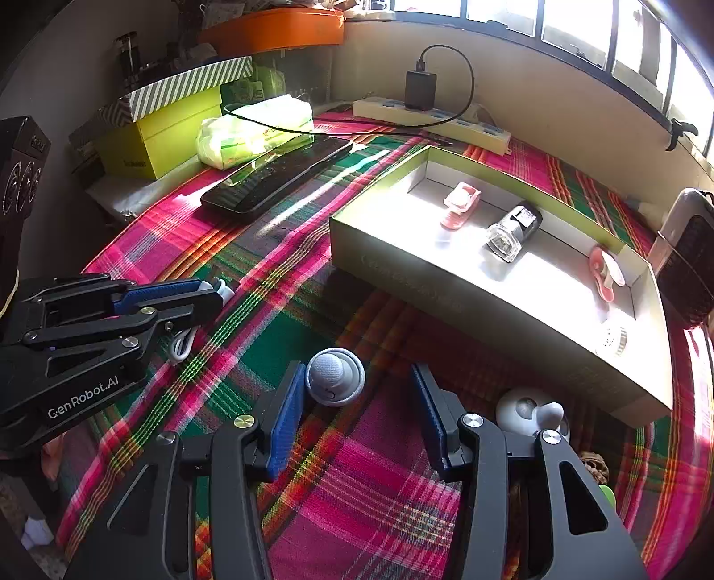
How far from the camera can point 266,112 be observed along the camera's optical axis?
0.26 m

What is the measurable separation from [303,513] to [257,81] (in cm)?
56.1

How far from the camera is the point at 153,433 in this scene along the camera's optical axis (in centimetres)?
10.2

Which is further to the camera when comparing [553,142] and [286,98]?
[553,142]

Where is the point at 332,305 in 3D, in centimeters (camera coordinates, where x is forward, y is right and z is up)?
(15.1, -1.2, -0.4)

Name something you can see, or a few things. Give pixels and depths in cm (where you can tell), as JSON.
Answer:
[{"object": "pink clip", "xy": [462, 205], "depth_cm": 17.7}, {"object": "clear-and-black cylinder", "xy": [511, 232]}, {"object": "open shallow box", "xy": [500, 286]}, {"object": "small round white disc", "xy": [614, 339]}]

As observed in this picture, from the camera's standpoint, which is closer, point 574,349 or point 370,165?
point 574,349

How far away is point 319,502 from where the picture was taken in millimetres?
91

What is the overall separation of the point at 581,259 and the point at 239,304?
0.27 meters

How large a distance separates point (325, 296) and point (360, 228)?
45 mm

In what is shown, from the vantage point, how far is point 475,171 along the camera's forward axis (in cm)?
20.4

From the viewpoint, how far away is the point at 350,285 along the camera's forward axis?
160 millimetres

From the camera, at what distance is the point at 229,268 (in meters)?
0.17

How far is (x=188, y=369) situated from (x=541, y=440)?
161 millimetres

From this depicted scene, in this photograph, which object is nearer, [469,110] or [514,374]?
[514,374]

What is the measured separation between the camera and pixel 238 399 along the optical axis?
0.12 m

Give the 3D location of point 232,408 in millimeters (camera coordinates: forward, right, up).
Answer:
(116, -59, -53)

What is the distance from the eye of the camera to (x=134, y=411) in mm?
108
